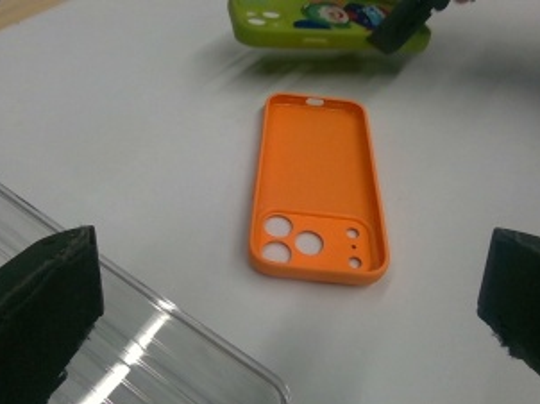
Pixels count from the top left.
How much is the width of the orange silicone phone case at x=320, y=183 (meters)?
Maybe 0.078 meters.
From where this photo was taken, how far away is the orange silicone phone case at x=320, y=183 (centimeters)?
It's 25.1 centimeters away.
